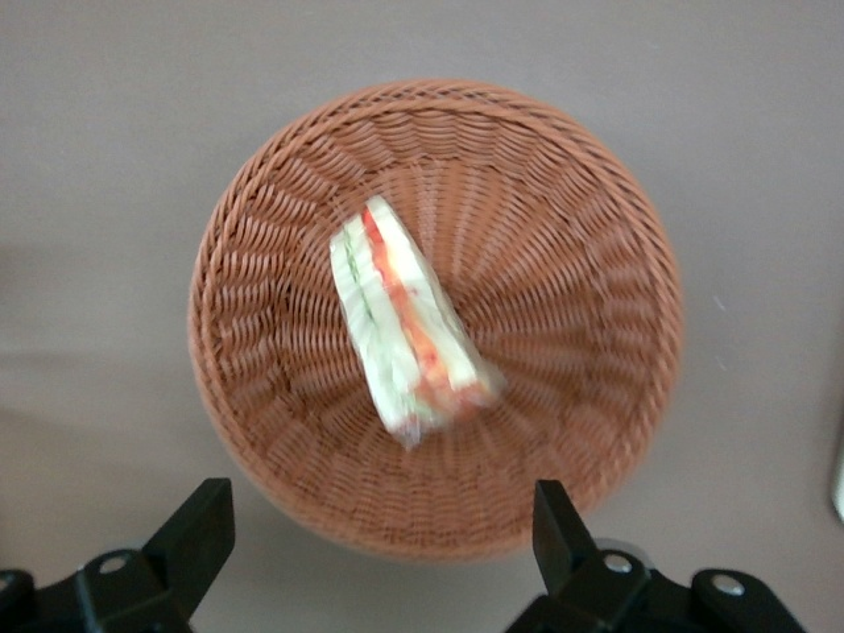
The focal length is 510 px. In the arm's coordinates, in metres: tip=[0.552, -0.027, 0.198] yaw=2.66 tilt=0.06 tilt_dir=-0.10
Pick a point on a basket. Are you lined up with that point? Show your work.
Basket: pixel (567, 277)
Going straight down, the gripper lands at: (406, 411)
Error right in the image ≈ 0.096 m
Error up in the image ≈ 0.047 m
Image right, in the arm's axes = (cos(yaw), sin(yaw)) = (cos(2.66), sin(2.66)) = (-0.886, 0.463)
Image up, in the arm's axes = (-sin(yaw), cos(yaw)) = (-0.463, -0.886)
Move = error right * image right + error up * image up = 0.096 * (-0.886, 0.463) + 0.047 * (-0.463, -0.886) = (-0.107, 0.003) m
Target = tip + move = (0.552, -0.027) + (-0.107, 0.003) = (0.445, -0.024) m
Distance to move = sqrt((-0.107)^2 + 0.003^2) = 0.107 m
Lined up (within 0.02 m)? 0.107 >= 0.02, so no
